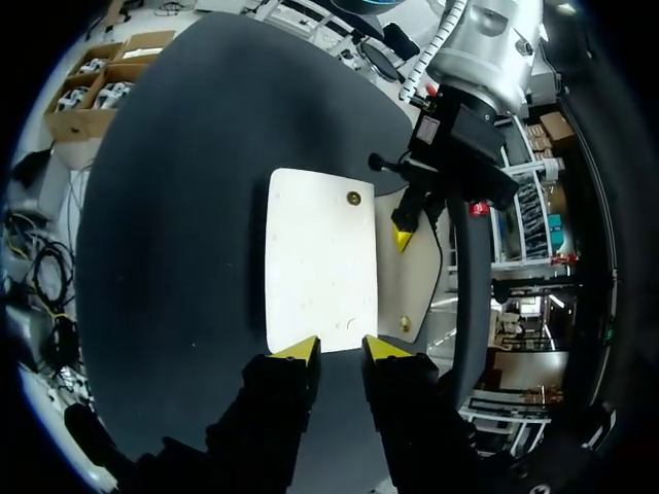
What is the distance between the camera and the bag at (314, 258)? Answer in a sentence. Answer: It's 22.5 cm away.
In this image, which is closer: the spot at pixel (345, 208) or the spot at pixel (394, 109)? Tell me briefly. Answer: The spot at pixel (345, 208), it seems.
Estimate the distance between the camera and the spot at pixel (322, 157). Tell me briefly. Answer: 33.5 cm or so.
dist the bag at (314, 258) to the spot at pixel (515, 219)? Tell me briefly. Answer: Around 307.9 cm, point to point.
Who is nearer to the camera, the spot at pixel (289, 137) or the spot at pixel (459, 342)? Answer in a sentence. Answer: It's the spot at pixel (289, 137).
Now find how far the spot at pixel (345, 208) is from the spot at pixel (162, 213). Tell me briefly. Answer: Roughly 21.0 cm in a straight line.
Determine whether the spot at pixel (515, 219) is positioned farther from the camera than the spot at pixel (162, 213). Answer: Yes
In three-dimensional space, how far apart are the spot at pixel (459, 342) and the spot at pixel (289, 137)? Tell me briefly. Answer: 108.8 cm
